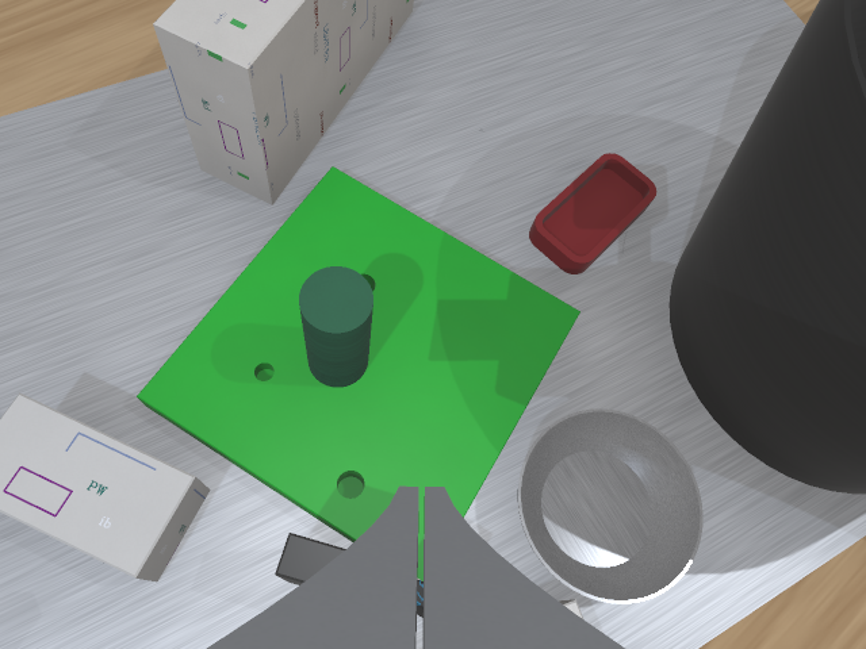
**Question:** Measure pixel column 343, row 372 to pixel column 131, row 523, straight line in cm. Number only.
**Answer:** 10

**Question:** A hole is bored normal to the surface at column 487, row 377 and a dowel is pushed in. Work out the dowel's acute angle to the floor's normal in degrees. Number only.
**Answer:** 0

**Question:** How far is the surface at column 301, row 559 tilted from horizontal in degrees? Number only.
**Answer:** 0

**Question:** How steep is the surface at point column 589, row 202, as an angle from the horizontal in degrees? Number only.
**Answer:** 0

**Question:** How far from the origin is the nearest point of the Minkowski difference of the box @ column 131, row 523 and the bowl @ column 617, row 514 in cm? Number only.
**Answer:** 13

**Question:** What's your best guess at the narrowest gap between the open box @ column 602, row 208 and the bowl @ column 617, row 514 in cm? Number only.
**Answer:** 8

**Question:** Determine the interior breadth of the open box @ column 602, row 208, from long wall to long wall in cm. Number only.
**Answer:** 3

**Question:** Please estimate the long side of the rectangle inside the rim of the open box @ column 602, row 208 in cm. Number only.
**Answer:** 6

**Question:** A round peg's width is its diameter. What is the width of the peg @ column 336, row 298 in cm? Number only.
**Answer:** 3

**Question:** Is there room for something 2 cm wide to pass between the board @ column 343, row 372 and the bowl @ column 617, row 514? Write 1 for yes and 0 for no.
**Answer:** 0

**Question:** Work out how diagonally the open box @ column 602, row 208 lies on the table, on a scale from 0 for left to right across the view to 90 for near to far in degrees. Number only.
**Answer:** 46

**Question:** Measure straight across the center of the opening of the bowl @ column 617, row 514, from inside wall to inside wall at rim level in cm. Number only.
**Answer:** 8

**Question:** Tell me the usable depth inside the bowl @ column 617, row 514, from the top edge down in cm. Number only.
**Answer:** 2

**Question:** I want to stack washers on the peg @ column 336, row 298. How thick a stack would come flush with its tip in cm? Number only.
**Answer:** 6

